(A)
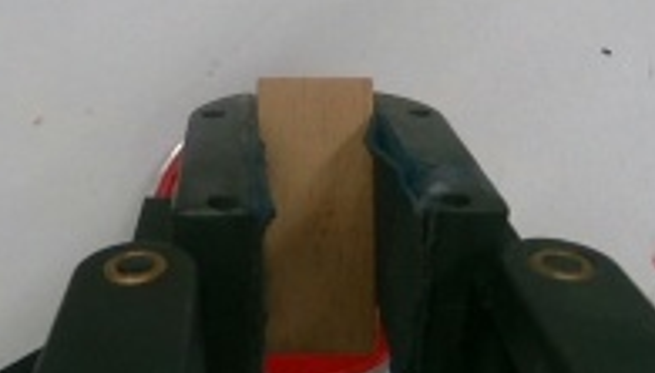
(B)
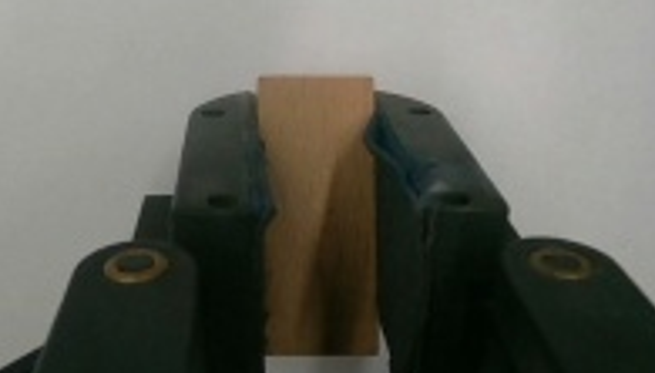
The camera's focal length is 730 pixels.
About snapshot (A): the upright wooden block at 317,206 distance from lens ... 4 inches
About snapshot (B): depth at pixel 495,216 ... 3 inches
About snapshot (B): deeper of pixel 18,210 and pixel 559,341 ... pixel 18,210
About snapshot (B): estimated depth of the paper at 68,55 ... 5 inches
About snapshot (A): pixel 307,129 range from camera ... 4 inches
